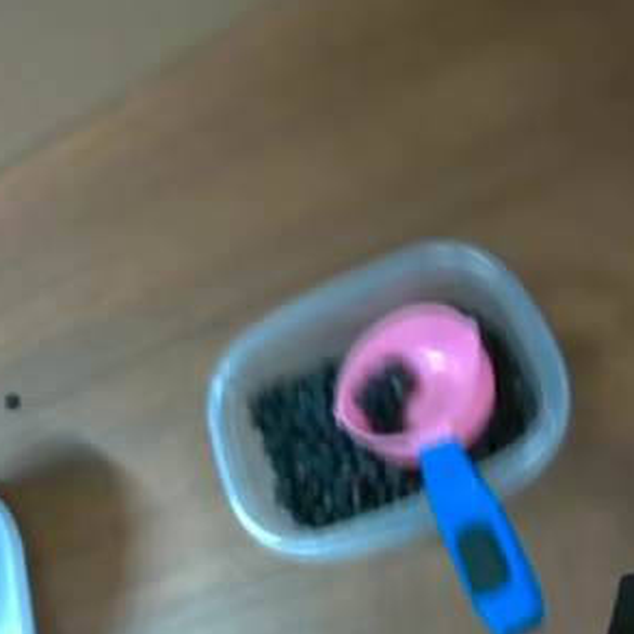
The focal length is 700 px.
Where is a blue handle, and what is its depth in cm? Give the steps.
Position in the image: (498, 578)
Edges: (435, 447), (523, 630)
Size in pixels = sqrt((523 - 435)^2 + (630 - 447)^2) = 203 px
Actual size: about 7.9 cm
Distance from the camera = focal length * actual size / size in pixels = 700 * 7.9 / 203 = 27.2 cm
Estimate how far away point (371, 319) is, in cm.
35.8
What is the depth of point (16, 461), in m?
0.481
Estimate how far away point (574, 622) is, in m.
0.321
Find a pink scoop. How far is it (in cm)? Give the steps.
Position in the image: (425, 336)
Edges: (333, 413), (488, 357)
Size in pixels = sqrt((488 - 333)^2 + (413 - 357)^2) = 165 px
Actual size: about 7.8 cm
Distance from the camera = focal length * actual size / size in pixels = 700 * 7.8 / 165 = 33.1 cm
